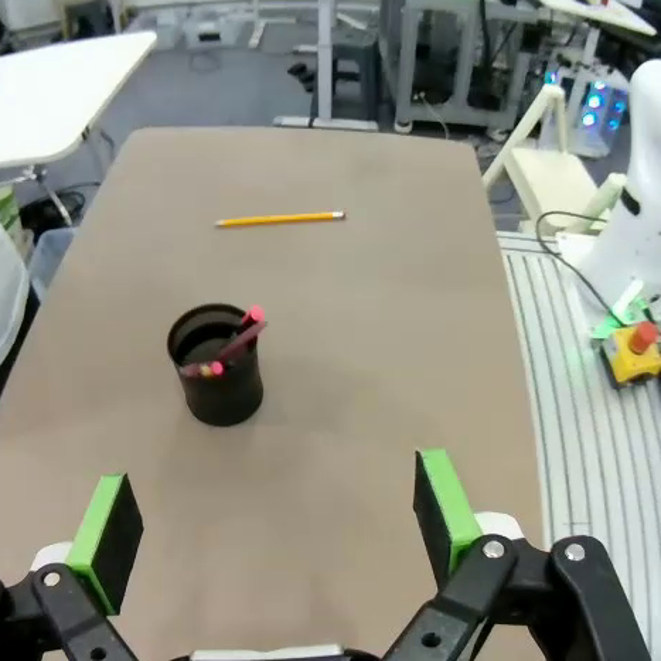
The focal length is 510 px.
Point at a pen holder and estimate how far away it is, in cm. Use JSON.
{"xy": [222, 399], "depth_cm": 47.4}
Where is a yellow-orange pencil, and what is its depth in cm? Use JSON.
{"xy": [303, 215], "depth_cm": 69.6}
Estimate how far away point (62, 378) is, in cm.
56.4
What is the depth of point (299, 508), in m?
0.467
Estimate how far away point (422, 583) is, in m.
0.415
